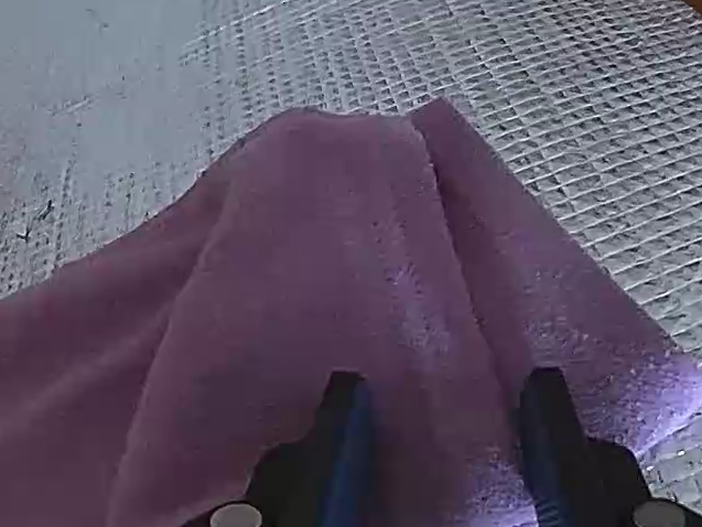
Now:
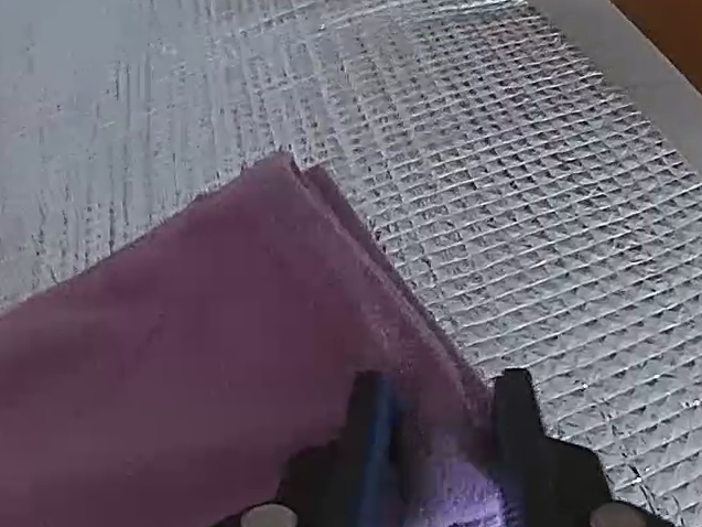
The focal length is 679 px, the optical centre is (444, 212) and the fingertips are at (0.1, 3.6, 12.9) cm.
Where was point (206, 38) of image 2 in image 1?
[265, 2]
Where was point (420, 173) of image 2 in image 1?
[540, 111]
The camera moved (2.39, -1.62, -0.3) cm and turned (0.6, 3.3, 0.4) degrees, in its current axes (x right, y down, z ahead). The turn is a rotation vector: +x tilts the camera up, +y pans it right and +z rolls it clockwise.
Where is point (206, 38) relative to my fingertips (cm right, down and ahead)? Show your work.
Match in image 1: (265, 2)
Lens distortion: too large to triangulate
Estimated depth: about 27.5 cm
Right of the camera: about -10.3 cm
Down from the camera: about -7.6 cm
Offset = (right, down, depth) - fingertips = (-10.3, -7.6, 27.5) - (0.1, 3.6, 12.9) = (-10.4, -11.2, 14.6) cm
Would the fingertips close on that exact spot? no
